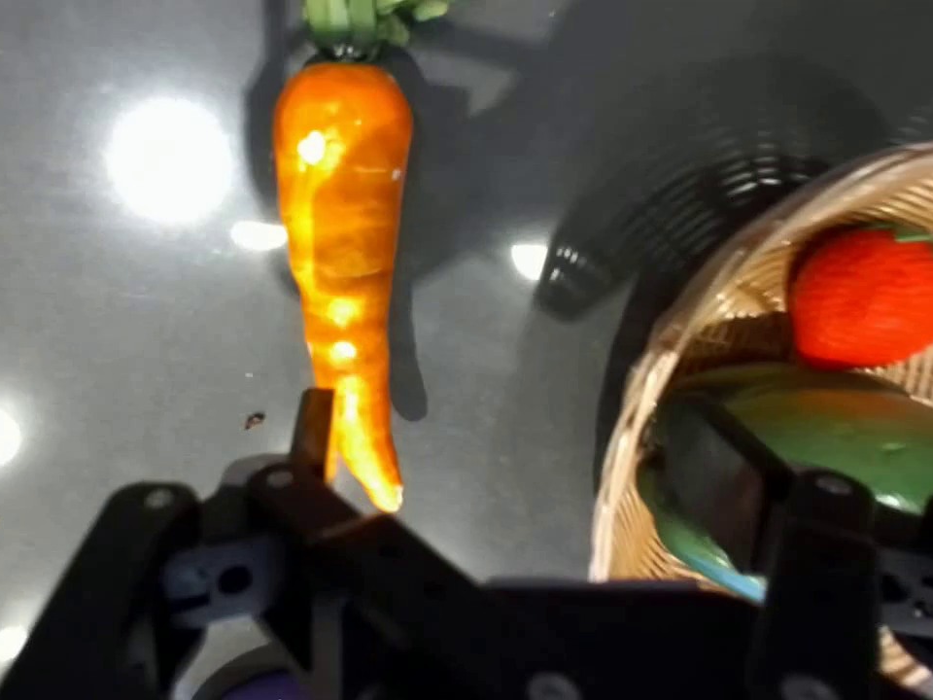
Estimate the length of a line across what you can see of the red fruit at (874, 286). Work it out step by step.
Physical span ≈ 4.4 cm
Edge pixels: (874, 227), (874, 367)
Span in pixels = 367 - 227 = 140 px
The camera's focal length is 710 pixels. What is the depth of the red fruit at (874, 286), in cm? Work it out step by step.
Depth = focal length × physical span / span in pixels = 710 × 4.4 / 140 = 22.3 cm
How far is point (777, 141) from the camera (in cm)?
24.7
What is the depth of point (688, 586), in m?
0.099
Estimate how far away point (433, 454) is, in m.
0.296
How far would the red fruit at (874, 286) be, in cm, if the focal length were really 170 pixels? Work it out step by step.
Depth = focal length × physical span / span in pixels = 170 × 4.4 / 140 = 5.3 cm
